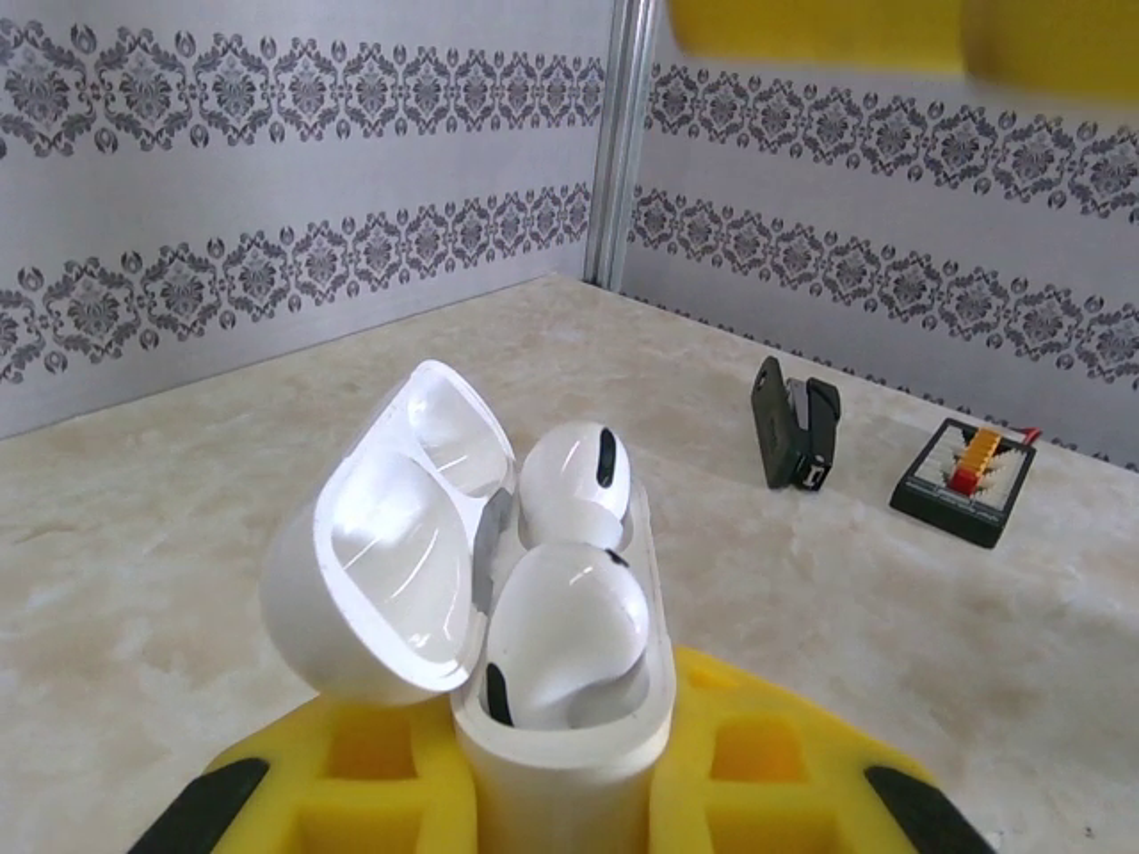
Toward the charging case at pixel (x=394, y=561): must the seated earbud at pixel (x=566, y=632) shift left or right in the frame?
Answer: left
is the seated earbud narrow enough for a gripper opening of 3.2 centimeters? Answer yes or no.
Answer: Yes
